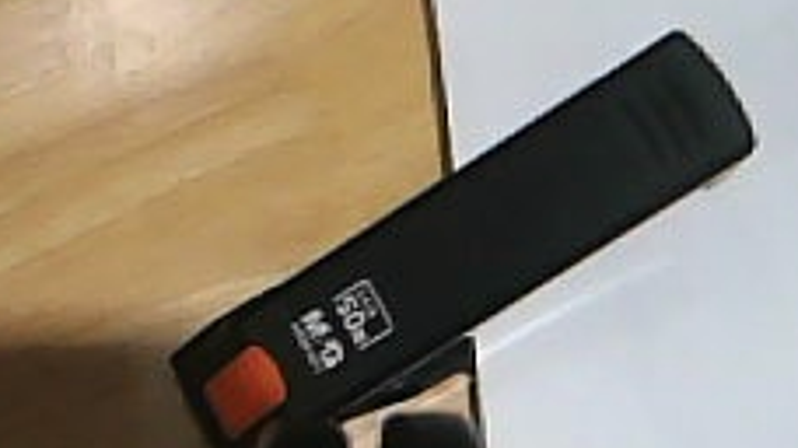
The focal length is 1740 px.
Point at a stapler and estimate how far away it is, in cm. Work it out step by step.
Position in the image: (477, 260)
Endpoints: (200, 433), (735, 95)
Apparent span = √((735 − 200)² + (433 − 95)²) = 633 px
Physical span ≈ 14.6 cm
Depth = focal length × physical span / apparent span = 1740 × 14.6 / 633 = 40.1 cm
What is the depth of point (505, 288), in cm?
37.9
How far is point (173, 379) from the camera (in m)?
0.426
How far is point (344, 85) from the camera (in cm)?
44.8
